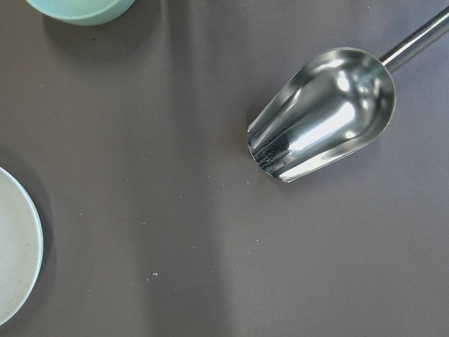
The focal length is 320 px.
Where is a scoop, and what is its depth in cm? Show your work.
Position in the image: (322, 123)
Opposite edges: (332, 50), (379, 133)
Size in the image = √((379 − 332)² + (133 − 50)²) = 95 px
True size ≈ 9.1 cm
Depth = focal length × true size / size in the image = 320 × 9.1 / 95 = 30.7 cm
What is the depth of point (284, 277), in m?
0.35
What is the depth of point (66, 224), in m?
0.37
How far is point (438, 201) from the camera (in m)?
0.34
